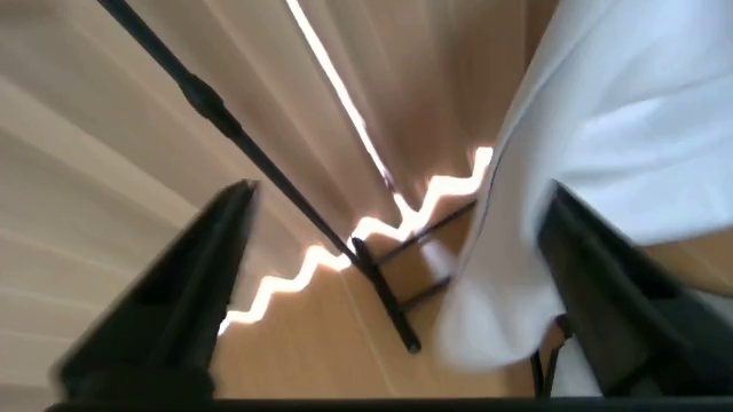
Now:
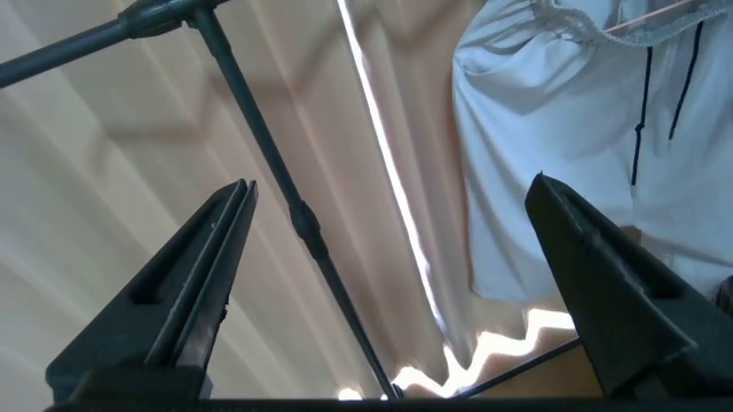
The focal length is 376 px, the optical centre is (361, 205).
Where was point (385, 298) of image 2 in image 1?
[327, 160]
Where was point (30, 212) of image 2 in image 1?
out of view
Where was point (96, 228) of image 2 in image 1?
out of view
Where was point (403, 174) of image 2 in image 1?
[314, 21]
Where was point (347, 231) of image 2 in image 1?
[267, 98]
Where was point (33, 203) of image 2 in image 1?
out of view
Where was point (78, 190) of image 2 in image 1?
out of view
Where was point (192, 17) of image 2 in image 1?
out of view
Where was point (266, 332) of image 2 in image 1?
hidden
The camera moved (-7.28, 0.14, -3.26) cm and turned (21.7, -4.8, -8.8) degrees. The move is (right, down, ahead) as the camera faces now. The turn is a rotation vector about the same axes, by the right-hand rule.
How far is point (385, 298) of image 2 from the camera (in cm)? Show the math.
Match in image 1: (327, 160)
Lens distortion: small
With the camera's turn undone = (327, 160) rotated by (-21.7, 4.8, 8.8) degrees = (355, 302)
Parallax in x = 355 - 385 = -30 px
Pixels from centre = 355 - 361 = -6 px
Depth = (focal length * move right - pixels from centre * move ahead) / parallax = (376 * (-7.28) - (-6) * (-3.26)) / (-30) = (-2737.28 - 19.56) / (-30) = -2756.84 / (-30) = 91.9 cm
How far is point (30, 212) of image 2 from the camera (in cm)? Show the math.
Match in image 1: out of view, so can't triangulate
Depth by eye ~ 57.0 cm
